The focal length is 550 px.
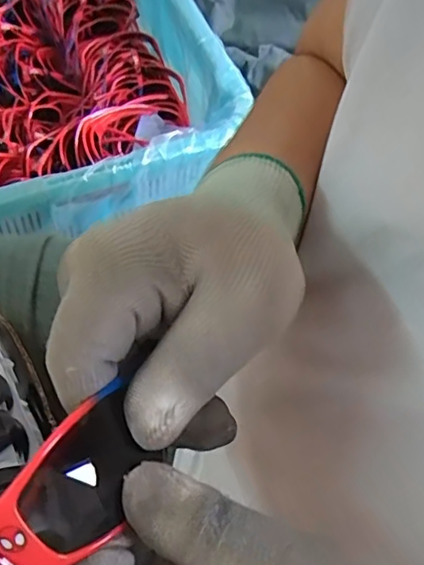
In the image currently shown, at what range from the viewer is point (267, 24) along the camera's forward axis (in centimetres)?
178.5

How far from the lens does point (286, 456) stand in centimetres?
26.8

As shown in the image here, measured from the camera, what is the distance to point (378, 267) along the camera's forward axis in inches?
10.28

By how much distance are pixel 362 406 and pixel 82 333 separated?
13.5 cm

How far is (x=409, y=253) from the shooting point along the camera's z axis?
9.80 inches

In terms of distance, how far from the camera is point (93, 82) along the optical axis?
91.9cm

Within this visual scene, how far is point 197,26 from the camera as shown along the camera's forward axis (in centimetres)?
83.0

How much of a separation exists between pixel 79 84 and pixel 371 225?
0.801 metres

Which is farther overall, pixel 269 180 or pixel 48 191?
pixel 48 191

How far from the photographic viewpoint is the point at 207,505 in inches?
6.26

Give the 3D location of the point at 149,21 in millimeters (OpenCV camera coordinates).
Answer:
(-111, -442, 970)

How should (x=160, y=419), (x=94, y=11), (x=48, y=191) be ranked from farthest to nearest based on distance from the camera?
1. (x=94, y=11)
2. (x=48, y=191)
3. (x=160, y=419)

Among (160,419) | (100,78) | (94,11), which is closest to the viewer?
(160,419)

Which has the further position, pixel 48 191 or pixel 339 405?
pixel 48 191

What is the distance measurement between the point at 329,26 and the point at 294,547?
1.064ft

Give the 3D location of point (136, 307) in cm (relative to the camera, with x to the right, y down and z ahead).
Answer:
(-2.5, 0.8, 17.8)

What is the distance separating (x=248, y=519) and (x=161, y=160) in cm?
57.8

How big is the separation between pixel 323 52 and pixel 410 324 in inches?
8.07

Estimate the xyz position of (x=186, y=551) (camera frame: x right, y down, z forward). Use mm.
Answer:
(-7, 77, 153)

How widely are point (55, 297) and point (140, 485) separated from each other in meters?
0.330

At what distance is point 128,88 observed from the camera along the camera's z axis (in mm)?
895

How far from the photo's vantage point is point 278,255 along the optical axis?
20.5 centimetres

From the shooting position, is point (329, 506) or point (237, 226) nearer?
point (237, 226)
